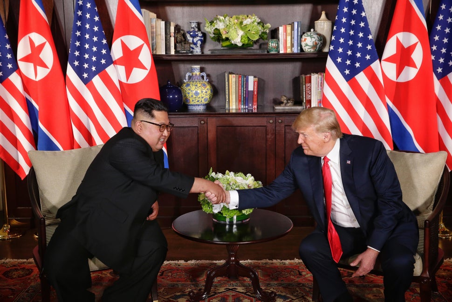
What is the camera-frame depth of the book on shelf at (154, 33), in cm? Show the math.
Opposite edges: (153, 18), (153, 53)
Real span across the view ≈ 31.8 cm
Span in the image = 53 - 18 = 35 px
Focal length ≈ 480 px
Distance from the camera = focal length * real span / span in the image = 480 * 31.8 / 35 = 436.1 cm
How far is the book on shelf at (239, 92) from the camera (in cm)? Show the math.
Opposite edges: (240, 74), (238, 110)
Real span across the view ≈ 33.0 cm
Span in the image = sqrt((240 - 238)^2 + (110 - 74)^2) = 36 px
Distance from the camera = focal length * real span / span in the image = 480 * 33.0 / 36 = 440.0 cm
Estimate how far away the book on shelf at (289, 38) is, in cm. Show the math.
Opposite edges: (289, 24), (289, 52)
Real span across the view ≈ 25.6 cm
Span in the image = 52 - 24 = 28 px
Distance from the camera = focal length * real span / span in the image = 480 * 25.6 / 28 = 438.9 cm
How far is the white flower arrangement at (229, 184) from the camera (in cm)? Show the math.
Opposite edges: (198, 195), (252, 209)
Real span across the view ≈ 33.6 cm
Span in the image = sqrt((252 - 198)^2 + (209 - 195)^2) = 56 px
Distance from the camera = focal length * real span / span in the image = 480 * 33.6 / 56 = 288.0 cm
